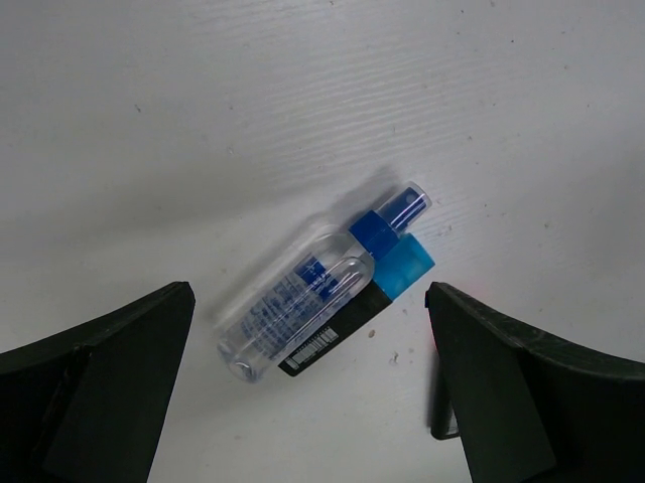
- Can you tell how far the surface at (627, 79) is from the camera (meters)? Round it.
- about 0.22 m
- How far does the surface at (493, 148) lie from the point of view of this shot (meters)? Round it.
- about 0.22 m
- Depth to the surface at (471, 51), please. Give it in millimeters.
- about 195 mm
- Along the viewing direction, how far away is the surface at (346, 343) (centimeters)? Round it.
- about 24 cm
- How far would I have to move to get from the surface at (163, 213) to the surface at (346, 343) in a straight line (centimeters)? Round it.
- about 13 cm
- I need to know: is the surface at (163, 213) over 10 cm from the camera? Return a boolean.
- true
